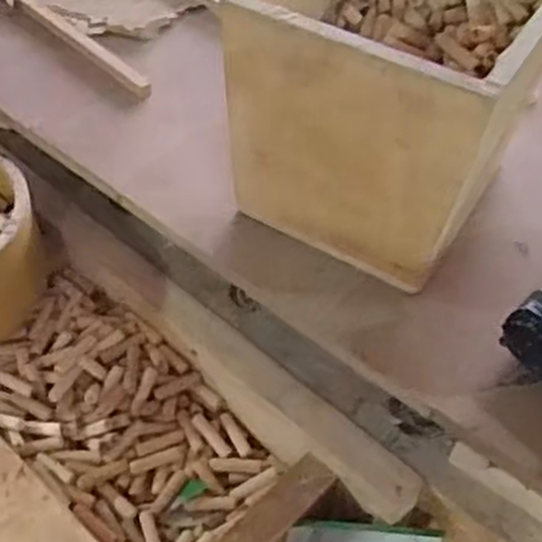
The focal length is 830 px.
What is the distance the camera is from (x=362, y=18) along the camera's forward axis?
0.783m

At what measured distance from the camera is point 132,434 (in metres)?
0.789

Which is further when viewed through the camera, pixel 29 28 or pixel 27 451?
pixel 29 28

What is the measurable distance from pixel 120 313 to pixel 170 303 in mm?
61

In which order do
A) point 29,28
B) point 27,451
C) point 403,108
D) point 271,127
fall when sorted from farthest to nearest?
point 29,28 > point 27,451 > point 271,127 > point 403,108

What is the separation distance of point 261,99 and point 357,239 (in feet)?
0.500

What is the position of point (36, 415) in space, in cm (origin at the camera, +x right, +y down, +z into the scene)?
(-22.5, 13.8, 78.9)

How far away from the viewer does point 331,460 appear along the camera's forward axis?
73.5cm

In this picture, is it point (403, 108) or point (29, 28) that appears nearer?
point (403, 108)

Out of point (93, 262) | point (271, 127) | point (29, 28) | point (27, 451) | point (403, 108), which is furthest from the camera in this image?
point (29, 28)

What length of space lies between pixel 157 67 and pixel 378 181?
0.382m

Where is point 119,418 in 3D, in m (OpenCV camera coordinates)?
(-0.144, 0.140, 0.789)

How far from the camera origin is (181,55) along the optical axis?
0.949 meters

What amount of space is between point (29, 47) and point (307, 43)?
1.574 ft

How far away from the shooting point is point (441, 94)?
57.4 centimetres

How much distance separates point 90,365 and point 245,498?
0.647 ft

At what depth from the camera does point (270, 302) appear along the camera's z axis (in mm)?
738

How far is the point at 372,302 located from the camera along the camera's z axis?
759 millimetres

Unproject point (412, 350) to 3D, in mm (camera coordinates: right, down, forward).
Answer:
(122, 68, 722)

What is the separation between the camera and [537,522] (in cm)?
69.3

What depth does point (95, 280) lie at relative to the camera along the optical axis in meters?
0.876

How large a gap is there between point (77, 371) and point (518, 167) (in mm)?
514
